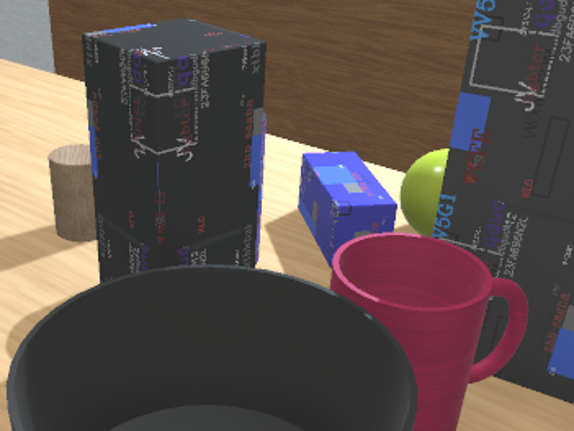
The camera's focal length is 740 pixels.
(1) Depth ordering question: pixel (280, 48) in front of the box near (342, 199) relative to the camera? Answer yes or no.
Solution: no
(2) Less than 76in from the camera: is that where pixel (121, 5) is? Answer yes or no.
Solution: yes
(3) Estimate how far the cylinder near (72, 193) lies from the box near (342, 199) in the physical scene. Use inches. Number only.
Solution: 8.3
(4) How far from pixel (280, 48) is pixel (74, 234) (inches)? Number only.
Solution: 21.7
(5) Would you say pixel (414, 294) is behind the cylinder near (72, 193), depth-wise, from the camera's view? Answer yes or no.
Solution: no
